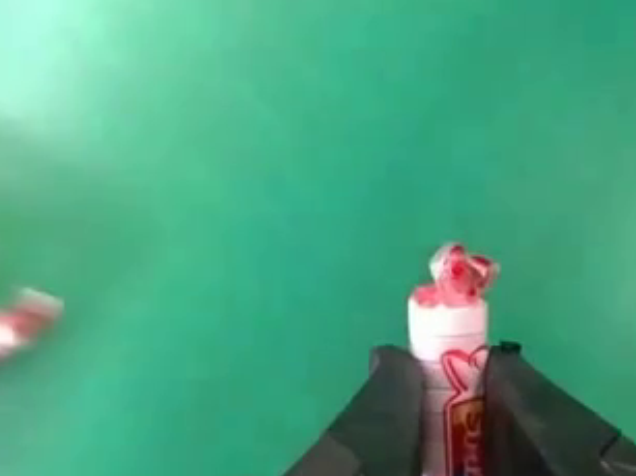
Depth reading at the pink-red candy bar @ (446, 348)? 95mm
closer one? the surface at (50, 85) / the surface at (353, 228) the surface at (353, 228)
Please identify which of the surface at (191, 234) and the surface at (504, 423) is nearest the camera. the surface at (504, 423)
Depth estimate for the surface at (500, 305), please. 192mm
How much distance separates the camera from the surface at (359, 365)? 204mm
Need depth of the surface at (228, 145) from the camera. 229mm
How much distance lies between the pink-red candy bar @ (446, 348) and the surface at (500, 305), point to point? 103mm
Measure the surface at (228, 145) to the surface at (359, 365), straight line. 85mm
